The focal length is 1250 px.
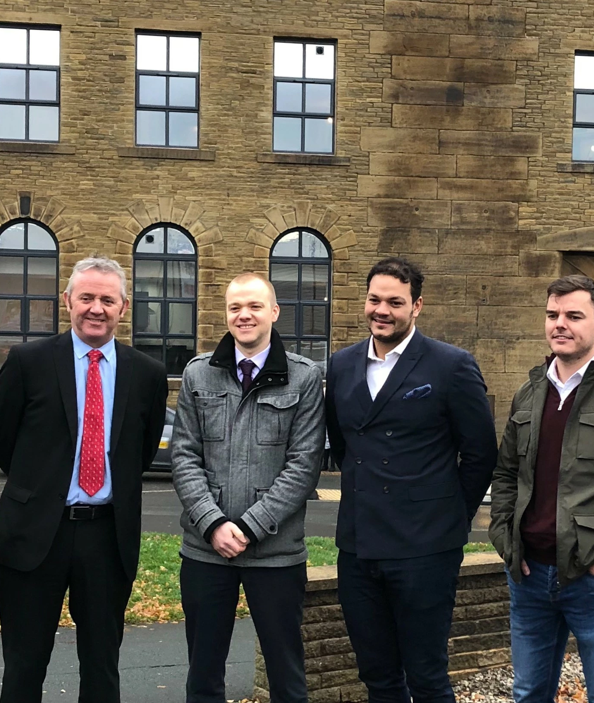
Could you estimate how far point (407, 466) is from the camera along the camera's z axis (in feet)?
16.3

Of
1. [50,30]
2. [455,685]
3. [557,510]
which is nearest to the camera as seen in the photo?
[557,510]

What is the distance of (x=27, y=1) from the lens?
23.8m

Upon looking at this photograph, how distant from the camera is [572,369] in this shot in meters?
4.83

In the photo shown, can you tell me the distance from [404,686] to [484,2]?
22.0 metres

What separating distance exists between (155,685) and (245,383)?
8.45ft

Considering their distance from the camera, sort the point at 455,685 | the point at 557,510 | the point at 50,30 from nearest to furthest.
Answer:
1. the point at 557,510
2. the point at 455,685
3. the point at 50,30

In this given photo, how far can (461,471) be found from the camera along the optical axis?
5108 mm

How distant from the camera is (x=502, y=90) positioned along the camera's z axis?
25.2 metres

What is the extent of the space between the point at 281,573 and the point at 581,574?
4.05ft

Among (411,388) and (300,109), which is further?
(300,109)

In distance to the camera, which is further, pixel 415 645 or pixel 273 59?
pixel 273 59

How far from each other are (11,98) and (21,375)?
1998 cm

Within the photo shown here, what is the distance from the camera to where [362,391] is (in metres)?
5.10

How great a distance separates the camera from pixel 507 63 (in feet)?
82.9

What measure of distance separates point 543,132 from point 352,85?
158 inches

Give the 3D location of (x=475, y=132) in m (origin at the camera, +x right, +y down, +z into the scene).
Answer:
(3.55, -4.37, 25.07)

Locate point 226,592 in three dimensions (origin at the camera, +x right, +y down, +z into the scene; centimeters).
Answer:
(-29, 100, 517)

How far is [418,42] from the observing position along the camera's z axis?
24954 mm

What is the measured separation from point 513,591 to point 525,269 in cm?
2085

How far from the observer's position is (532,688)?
15.9ft

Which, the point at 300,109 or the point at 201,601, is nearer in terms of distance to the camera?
the point at 201,601

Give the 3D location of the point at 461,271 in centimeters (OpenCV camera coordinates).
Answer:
(327, -159, 2499)
